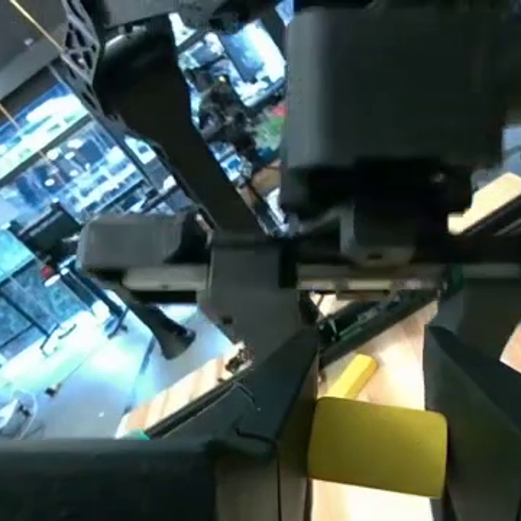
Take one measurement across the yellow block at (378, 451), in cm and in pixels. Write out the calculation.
Physical size ≈ 1.5 cm
Edge pixels: (373, 486), (386, 405)
Apparent size = √((386 − 373)² + (486 − 405)²) = 82 px
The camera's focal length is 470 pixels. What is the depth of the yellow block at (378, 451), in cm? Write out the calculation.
Depth = focal length × physical size / apparent size = 470 × 1.5 / 82 = 8.6 cm
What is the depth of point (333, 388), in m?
0.53
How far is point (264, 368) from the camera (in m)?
0.08
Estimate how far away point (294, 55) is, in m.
0.11
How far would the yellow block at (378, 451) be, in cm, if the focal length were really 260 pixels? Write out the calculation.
Depth = focal length × physical size / apparent size = 260 × 1.5 / 82 = 4.8 cm
